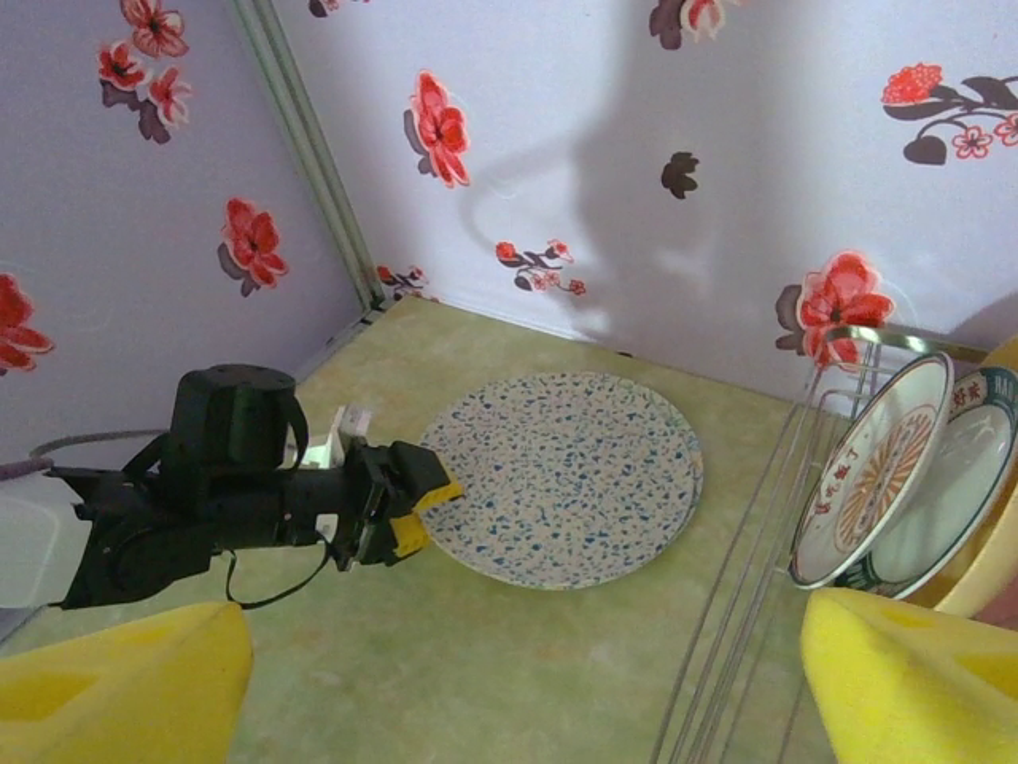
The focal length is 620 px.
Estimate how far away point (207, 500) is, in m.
0.378
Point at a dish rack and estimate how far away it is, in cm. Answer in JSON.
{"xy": [740, 704], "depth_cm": 41.9}
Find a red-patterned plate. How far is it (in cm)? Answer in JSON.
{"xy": [875, 470], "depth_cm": 43.2}
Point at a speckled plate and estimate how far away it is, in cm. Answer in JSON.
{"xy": [578, 468], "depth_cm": 57.0}
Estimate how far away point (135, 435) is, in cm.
69.6
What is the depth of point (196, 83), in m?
0.646
